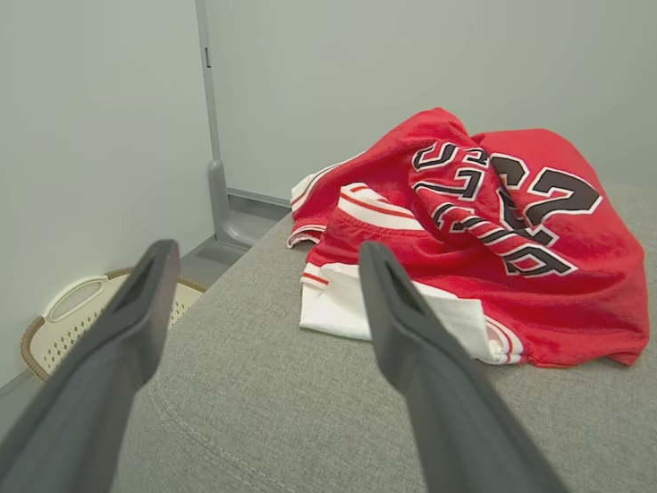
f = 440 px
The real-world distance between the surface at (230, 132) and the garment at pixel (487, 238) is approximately 85 centimeters.
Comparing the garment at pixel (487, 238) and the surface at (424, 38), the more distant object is the surface at (424, 38).
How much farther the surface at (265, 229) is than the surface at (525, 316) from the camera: 76 centimeters.
